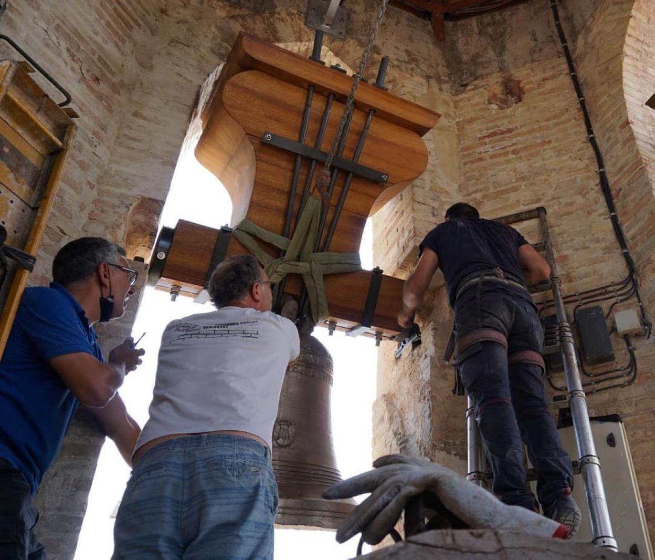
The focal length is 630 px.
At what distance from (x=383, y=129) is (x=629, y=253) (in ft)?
5.46

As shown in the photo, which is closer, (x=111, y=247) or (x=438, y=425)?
(x=111, y=247)

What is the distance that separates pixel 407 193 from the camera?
458cm

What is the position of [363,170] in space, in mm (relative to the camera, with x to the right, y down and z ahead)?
(211, -631, 3652)

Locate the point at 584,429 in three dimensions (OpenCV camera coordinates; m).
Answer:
(1.11, 0.64, 2.72)

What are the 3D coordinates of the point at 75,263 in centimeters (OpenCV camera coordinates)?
(-98, -6, 245)

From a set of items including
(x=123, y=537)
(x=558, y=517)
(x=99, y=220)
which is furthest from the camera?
(x=99, y=220)

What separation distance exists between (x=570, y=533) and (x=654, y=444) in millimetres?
1187

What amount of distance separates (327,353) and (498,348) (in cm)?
91

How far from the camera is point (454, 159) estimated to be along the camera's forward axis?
4.91 metres

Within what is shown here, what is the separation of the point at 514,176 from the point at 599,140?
2.04 feet

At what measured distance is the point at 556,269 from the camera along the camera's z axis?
155 inches

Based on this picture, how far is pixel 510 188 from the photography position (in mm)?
4566

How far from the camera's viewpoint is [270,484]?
5.76ft

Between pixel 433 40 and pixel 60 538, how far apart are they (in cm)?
496

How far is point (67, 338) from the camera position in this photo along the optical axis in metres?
2.05

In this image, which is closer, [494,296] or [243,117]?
[494,296]

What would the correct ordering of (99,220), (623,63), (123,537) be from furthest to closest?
(623,63) > (99,220) > (123,537)

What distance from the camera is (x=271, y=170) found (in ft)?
11.5

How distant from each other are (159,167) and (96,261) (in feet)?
4.37

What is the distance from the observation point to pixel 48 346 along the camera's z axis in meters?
2.02

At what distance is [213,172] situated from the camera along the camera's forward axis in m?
3.91
